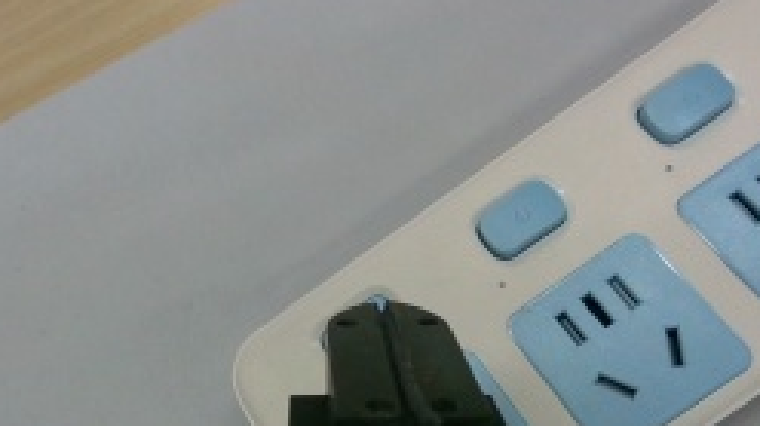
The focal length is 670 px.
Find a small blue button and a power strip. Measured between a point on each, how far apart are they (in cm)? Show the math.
Small blue button: pixel (691, 99), depth ≈ 13.9 cm
Power strip: pixel (709, 222), depth ≈ 13.3 cm
Difference in the image plane ≈ 2.7 cm
Depth difference = 13.9 - 13.3 = 0.6 cm
Distance = sqrt(difference in the image plane^2 + depth difference^2) = sqrt(2.7^2 + 0.6^2) = 2.8 cm
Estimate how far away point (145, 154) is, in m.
0.214
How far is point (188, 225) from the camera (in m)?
0.203
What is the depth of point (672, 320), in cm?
13.0
